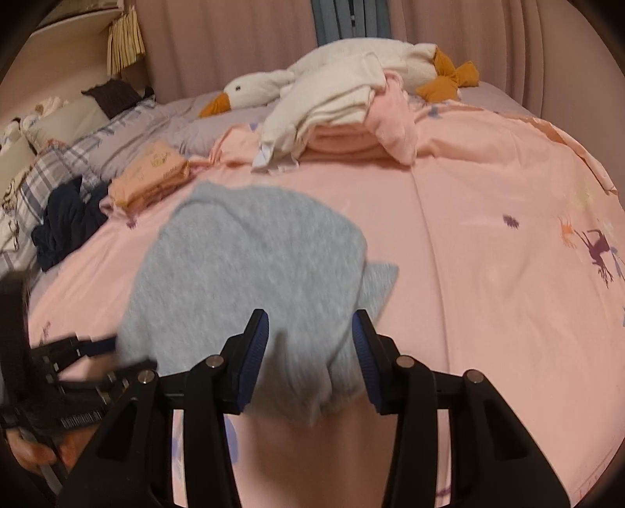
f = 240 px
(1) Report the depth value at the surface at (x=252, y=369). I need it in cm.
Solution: 8.5 centimeters.
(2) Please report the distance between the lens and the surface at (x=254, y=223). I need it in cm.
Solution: 20.9 centimeters.
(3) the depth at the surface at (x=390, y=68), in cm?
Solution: 29.0 centimeters.
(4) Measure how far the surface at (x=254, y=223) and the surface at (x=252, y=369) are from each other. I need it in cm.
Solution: 14.7 centimeters.
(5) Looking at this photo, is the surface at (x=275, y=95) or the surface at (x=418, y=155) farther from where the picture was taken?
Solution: The surface at (x=275, y=95).
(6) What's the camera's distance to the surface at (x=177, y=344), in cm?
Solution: 15.2 centimeters.
